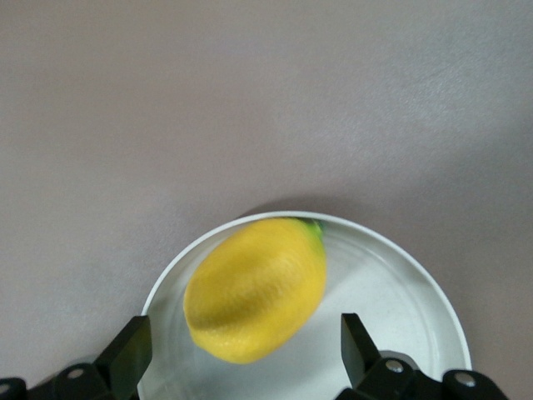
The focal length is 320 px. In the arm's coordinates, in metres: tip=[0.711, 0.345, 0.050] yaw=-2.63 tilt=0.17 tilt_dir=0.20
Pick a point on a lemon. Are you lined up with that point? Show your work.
Lemon: pixel (256, 289)
Where the gripper would land: (247, 318)
Offset right in the picture ≈ 0.009 m
Offset up in the picture ≈ 0.022 m
Picture right, in the arm's axes = (cos(yaw), sin(yaw)) = (cos(-2.63), sin(-2.63)) = (-0.872, -0.490)
Picture up, in the arm's axes = (-sin(yaw), cos(yaw)) = (0.490, -0.872)
Move = offset right · picture right + offset up · picture up = 0.009 · (-0.872, -0.490) + 0.022 · (0.490, -0.872) = (0.003, -0.024) m
Target = tip + move = (0.711, 0.345) + (0.003, -0.024) = (0.714, 0.321) m
Distance to move = √(0.003² + (-0.024)²) = 0.024 m
Lined up (within 0.02 m)? 0.024 ≥ 0.02, so no
